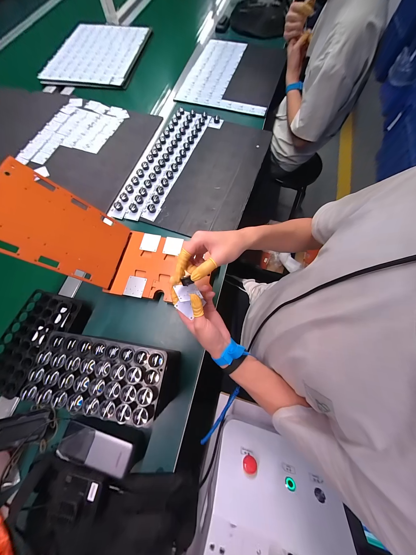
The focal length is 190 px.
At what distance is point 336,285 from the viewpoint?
0.859 ft

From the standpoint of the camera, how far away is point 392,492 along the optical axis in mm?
159

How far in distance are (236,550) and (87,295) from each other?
58.2 cm

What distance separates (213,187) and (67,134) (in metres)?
0.536

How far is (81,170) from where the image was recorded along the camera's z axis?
2.002 ft

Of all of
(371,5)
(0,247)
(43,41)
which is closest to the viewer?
(0,247)

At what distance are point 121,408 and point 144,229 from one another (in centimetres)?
42.5

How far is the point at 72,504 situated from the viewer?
30.4 centimetres

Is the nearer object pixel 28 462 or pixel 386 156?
pixel 28 462

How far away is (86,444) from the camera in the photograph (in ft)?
1.083

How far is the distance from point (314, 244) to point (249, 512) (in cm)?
55.5

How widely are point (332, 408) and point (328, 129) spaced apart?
0.878 meters

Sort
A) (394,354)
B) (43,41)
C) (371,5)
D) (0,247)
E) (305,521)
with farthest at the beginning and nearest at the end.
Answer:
(43,41) → (371,5) → (305,521) → (0,247) → (394,354)

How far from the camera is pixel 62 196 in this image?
37.9 centimetres

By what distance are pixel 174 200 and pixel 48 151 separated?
0.460m

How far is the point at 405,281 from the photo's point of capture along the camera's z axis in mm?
186

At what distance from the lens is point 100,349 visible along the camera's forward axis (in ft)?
1.013

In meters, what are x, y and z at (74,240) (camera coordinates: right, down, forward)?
(-0.274, -0.076, 0.394)

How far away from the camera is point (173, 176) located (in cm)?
59.3

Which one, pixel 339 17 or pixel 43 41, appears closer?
pixel 339 17

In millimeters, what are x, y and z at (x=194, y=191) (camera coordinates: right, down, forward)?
(-42, -257, 576)

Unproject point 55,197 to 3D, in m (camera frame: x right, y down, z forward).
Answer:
(-0.294, -0.155, 0.371)

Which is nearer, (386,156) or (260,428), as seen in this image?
(260,428)
